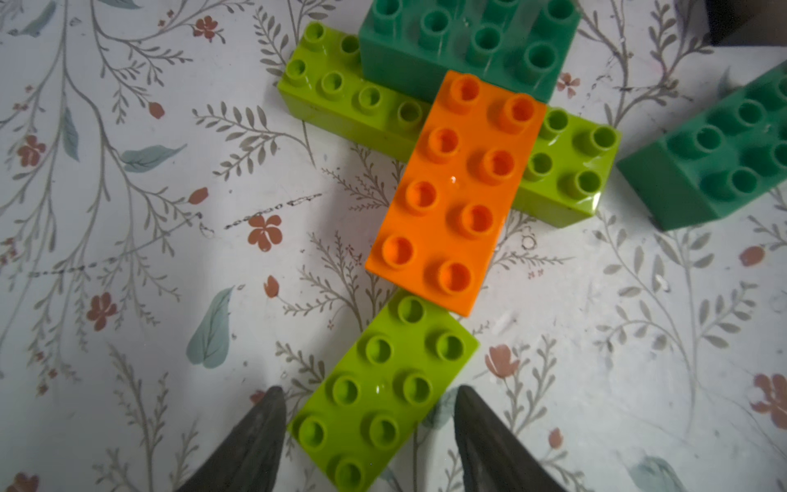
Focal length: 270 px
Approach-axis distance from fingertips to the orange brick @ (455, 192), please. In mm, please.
17 millimeters
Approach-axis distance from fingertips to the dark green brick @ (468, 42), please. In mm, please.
46 millimeters
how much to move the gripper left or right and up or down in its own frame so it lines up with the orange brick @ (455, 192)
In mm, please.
24 millimeters right, 64 millimeters up
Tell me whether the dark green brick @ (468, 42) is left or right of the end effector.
right
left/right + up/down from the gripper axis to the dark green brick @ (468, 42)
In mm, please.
31 millimeters right, 102 millimeters up
